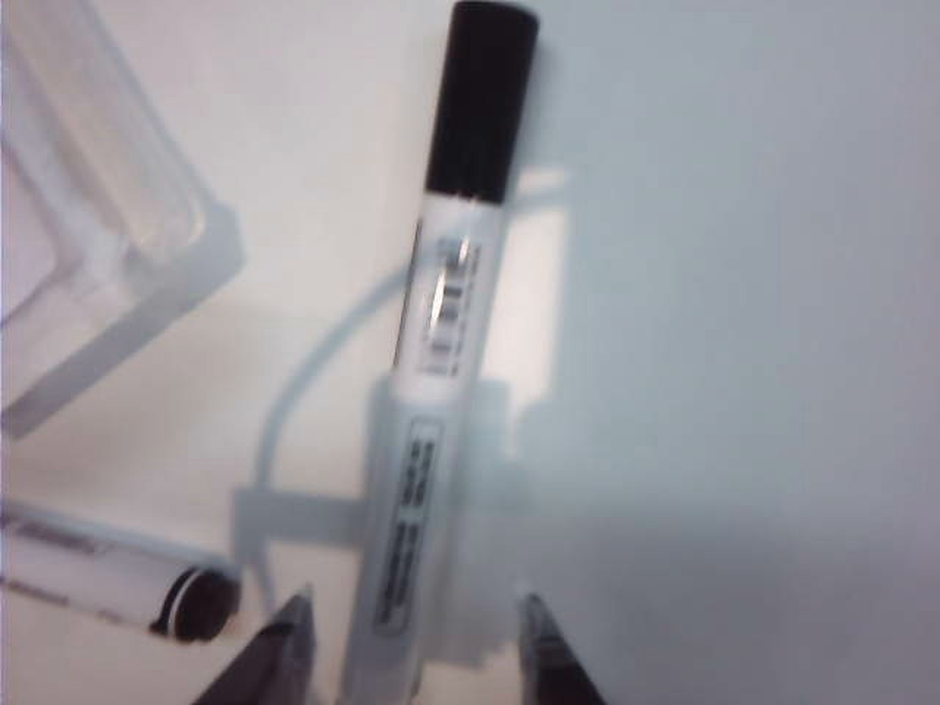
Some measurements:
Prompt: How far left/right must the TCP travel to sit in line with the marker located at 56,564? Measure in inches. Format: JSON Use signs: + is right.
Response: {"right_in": -3.4}

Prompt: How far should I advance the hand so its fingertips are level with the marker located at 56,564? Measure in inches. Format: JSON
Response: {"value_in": 1.5}

